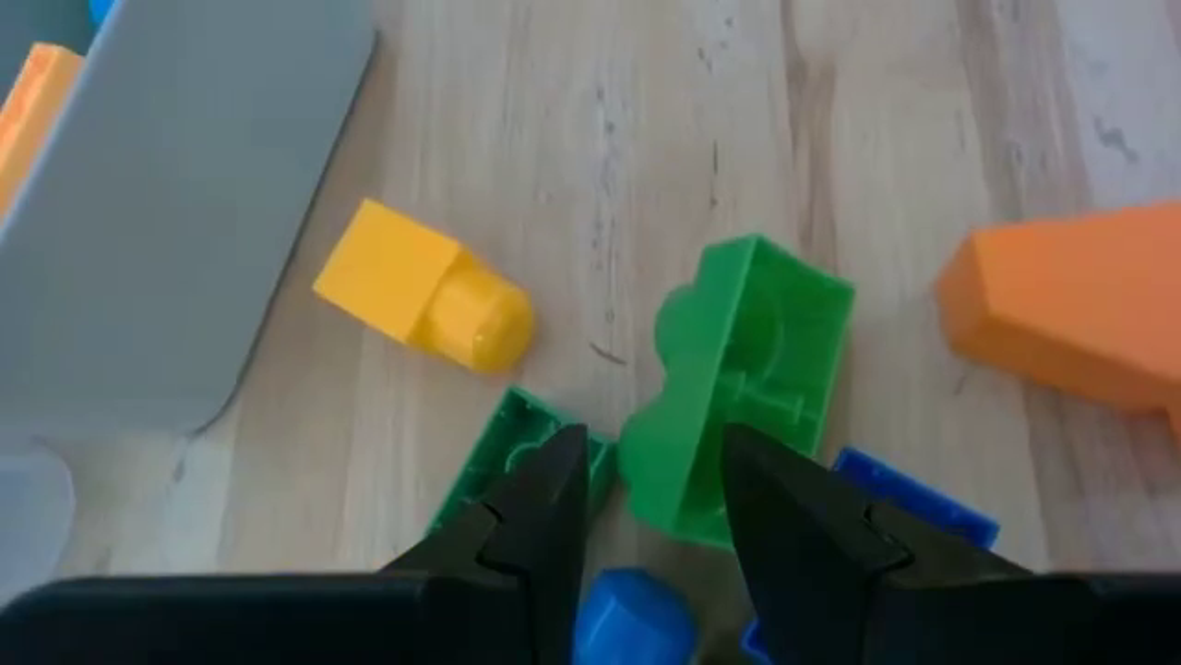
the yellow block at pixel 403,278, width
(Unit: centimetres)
3.1

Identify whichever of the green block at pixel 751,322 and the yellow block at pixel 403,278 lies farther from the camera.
yellow block

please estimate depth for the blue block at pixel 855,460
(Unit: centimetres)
13.0

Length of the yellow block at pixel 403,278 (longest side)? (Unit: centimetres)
6.2

